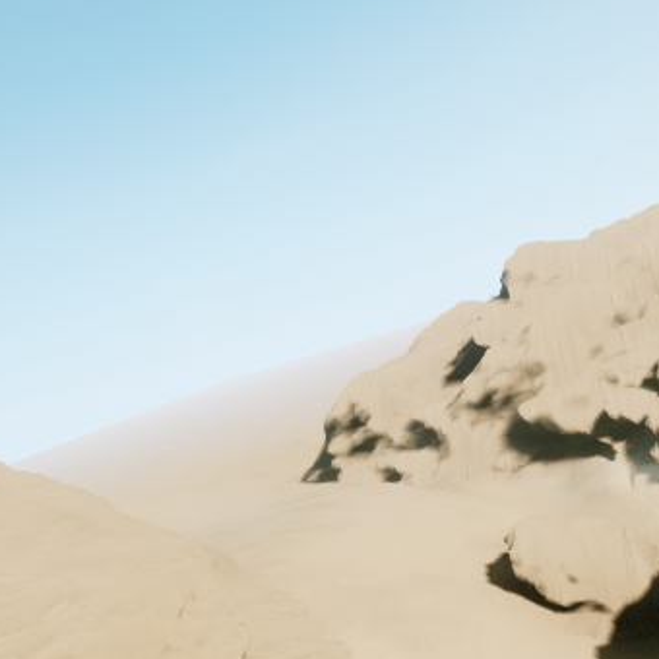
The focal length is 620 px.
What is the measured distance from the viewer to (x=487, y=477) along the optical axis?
76422mm

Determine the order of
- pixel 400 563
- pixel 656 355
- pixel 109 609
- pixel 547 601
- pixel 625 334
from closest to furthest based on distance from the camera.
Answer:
pixel 109 609 < pixel 547 601 < pixel 400 563 < pixel 656 355 < pixel 625 334

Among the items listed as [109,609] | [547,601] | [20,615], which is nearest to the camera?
[20,615]

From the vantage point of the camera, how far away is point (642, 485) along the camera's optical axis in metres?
57.8

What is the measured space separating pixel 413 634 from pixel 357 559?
12.2m

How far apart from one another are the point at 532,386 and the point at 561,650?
4753 centimetres

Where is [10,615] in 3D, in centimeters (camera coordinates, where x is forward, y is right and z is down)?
(1998, -1152, 1032)

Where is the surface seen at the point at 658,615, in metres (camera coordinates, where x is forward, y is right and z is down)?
(38.67, 20.56, 18.25)

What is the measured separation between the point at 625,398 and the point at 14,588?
62.4 meters

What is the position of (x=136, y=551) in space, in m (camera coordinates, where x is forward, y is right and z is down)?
(28.30, -9.49, 10.97)

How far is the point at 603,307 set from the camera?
80629 millimetres

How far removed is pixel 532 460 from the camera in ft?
247

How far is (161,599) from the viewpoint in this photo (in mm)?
25186

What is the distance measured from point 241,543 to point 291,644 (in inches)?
1226

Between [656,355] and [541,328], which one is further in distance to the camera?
[541,328]

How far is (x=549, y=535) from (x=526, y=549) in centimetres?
189

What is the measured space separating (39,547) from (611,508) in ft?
162

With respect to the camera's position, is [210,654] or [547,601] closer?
[210,654]

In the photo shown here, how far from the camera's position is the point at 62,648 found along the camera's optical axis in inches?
739

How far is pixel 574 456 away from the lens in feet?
229

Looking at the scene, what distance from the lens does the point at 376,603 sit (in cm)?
4132

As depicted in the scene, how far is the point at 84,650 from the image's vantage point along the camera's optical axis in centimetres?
1923

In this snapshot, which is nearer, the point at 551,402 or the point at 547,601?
the point at 547,601
